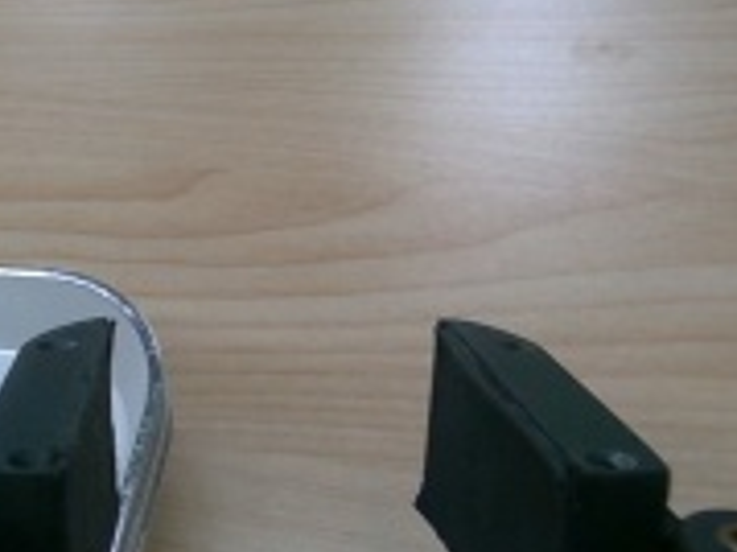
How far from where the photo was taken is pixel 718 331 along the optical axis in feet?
0.68

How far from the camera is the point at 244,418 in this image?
18.6 cm

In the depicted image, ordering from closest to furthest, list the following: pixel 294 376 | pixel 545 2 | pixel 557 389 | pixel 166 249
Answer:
pixel 557 389
pixel 294 376
pixel 166 249
pixel 545 2

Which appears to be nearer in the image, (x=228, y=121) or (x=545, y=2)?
(x=228, y=121)

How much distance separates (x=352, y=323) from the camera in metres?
0.20

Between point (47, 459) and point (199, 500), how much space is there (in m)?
0.11

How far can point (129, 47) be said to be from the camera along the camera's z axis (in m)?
0.28

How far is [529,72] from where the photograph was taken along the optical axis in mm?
269

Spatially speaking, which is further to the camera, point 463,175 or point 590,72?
point 590,72

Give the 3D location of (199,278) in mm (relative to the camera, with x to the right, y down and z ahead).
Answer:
(-41, 0, 213)

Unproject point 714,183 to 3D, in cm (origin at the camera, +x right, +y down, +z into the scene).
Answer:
(8.2, -2.2, 23.8)

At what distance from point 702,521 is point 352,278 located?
0.471ft

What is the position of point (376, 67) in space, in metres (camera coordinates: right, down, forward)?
(0.001, -0.060, 0.271)

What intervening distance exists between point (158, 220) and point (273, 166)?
0.04m

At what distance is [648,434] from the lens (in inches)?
7.36

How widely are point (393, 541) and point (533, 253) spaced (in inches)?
3.24

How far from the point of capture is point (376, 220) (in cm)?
22.8

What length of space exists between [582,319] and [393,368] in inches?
1.71

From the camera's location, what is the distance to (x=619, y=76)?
26.8 centimetres

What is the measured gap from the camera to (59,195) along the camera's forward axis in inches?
9.13

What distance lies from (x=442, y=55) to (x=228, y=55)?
0.06 metres

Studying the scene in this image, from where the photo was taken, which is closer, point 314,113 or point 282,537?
point 282,537

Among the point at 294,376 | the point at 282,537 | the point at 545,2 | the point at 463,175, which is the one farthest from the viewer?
the point at 545,2
